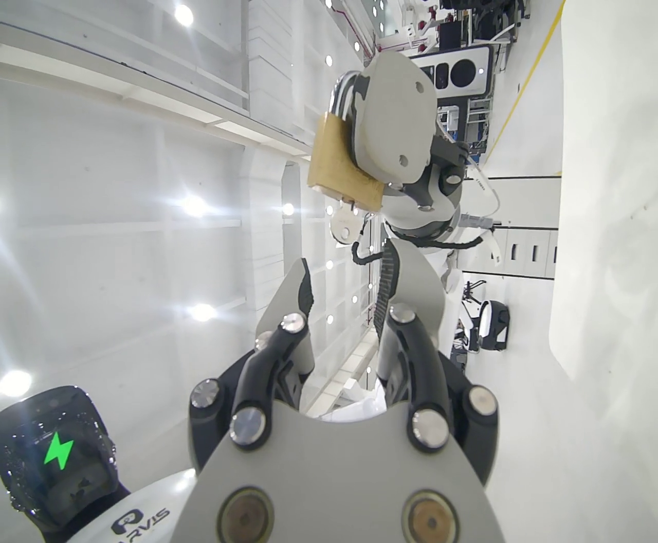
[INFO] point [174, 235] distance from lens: 3.2 meters
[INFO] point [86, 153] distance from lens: 2.4 meters
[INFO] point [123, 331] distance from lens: 2.8 meters
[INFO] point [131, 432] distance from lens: 2.8 meters
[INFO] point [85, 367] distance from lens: 2.4 meters
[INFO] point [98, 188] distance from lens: 2.5 meters
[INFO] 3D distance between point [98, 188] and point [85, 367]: 1.9 meters
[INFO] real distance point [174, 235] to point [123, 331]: 1.3 meters
